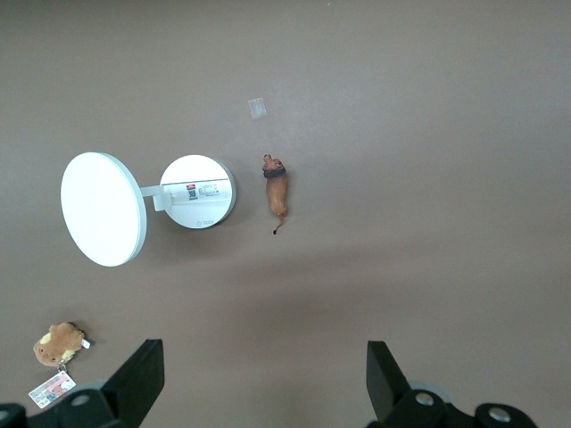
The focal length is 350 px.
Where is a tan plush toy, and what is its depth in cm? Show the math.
Location: (54, 349)
Edges: (42, 363), (74, 327)
Span in the image = sqrt((74 - 42)**2 + (363 - 327)**2) = 48 px
Physical span ~ 8.0 cm
Distance = focal length * physical span / span in the image = 350 * 8.0 / 48 = 58.3 cm
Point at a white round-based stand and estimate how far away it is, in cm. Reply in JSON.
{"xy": [102, 195], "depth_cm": 34.1}
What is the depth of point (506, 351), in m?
0.586
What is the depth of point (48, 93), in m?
0.573
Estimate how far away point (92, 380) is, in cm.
63.8
